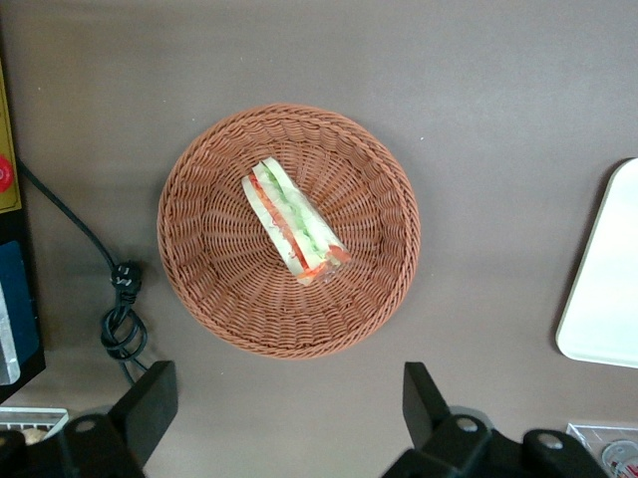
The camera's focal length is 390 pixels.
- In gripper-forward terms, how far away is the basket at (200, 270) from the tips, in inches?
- 12.3in
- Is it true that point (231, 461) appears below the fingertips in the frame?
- yes
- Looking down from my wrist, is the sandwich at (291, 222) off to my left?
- yes
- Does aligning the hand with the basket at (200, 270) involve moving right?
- no
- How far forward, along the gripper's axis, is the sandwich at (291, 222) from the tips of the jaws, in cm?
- 22.3cm
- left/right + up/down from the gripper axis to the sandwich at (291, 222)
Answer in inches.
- left by 0.6in, up by 1.5in
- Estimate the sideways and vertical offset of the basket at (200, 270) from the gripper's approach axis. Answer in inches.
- left by 5.3in, down by 1.3in
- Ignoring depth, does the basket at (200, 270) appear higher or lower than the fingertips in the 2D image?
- higher
